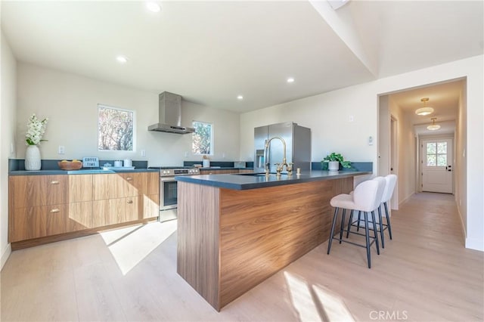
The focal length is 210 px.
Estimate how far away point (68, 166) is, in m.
2.87
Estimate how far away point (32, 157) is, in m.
2.62
